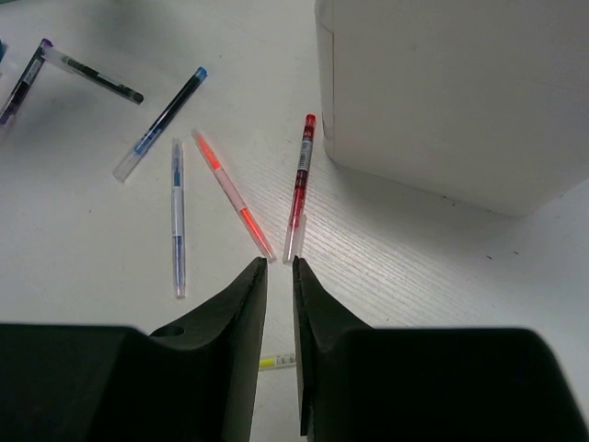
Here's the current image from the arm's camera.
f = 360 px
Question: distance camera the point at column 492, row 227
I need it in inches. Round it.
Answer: About 12 inches from the camera.

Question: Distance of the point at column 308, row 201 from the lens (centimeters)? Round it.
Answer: About 32 centimeters from the camera.

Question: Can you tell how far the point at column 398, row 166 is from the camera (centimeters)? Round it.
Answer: About 29 centimeters from the camera.

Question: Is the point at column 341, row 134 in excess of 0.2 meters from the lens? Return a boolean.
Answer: true

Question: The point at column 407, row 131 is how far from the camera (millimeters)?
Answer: Roughly 243 millimeters from the viewpoint.

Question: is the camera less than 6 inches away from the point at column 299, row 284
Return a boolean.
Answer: true

